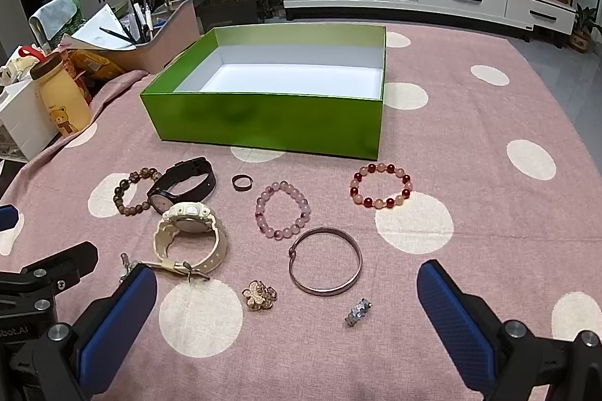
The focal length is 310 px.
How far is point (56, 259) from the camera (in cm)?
12.2
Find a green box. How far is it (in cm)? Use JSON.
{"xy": [327, 110], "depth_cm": 28.5}
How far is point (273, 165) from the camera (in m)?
0.330
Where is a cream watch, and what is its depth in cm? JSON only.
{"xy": [184, 217], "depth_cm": 25.0}
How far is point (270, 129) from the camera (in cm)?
32.3
